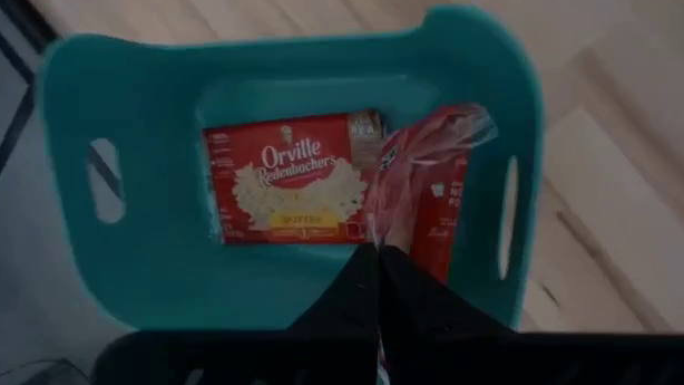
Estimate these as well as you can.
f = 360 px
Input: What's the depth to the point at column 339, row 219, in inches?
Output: Around 11.2 inches.
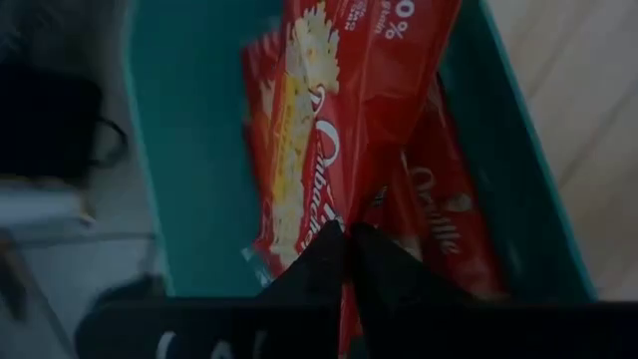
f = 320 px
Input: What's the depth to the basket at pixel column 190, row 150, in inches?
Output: Around 7.8 inches.
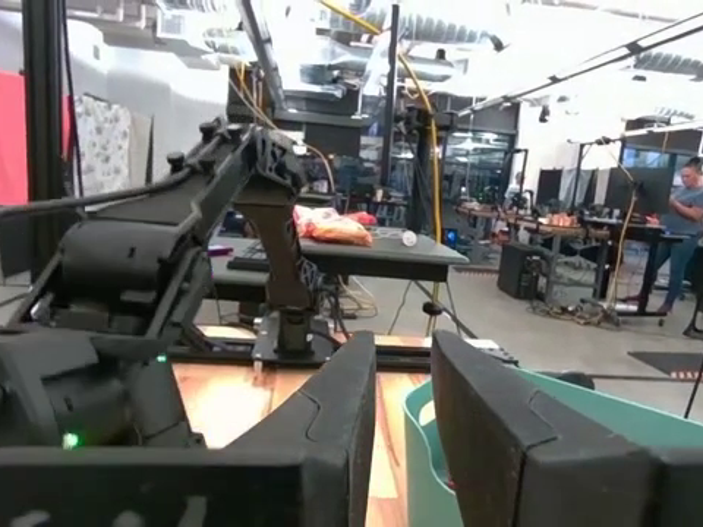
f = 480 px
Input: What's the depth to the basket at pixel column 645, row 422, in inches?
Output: Around 16.6 inches.
